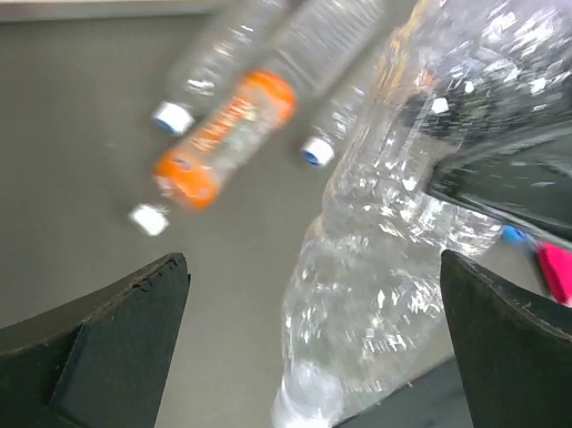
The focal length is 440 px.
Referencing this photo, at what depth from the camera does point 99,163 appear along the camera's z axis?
449 millimetres

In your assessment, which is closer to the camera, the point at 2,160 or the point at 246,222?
the point at 2,160

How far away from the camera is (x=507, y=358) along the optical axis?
9.3 centimetres

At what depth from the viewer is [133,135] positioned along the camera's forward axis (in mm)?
466

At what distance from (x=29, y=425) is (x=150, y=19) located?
1.647 ft

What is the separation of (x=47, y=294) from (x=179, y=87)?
0.236 m

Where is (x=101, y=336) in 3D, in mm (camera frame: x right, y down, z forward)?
(-39, 26, 94)

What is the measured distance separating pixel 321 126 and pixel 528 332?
18.01 inches

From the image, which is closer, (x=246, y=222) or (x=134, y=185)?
(x=134, y=185)

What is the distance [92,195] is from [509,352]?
428 millimetres

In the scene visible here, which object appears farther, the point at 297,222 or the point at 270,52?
the point at 297,222

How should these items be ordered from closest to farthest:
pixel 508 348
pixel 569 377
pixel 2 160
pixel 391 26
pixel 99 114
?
pixel 569 377 → pixel 508 348 → pixel 2 160 → pixel 99 114 → pixel 391 26

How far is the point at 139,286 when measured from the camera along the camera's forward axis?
11.3 centimetres

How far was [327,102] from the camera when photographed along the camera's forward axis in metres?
0.567

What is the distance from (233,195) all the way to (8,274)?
0.228m

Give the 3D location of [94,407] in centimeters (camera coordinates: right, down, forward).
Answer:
(-3.9, 4.0, 9.2)

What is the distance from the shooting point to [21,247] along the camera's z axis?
0.412 m

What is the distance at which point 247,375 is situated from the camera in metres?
0.477

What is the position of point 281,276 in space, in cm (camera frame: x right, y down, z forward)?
(-0.5, 7.3, 50.9)

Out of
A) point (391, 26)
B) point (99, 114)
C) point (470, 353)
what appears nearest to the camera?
point (470, 353)

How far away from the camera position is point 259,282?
1.633 feet

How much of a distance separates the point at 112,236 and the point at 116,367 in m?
0.369

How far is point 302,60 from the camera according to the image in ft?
1.551
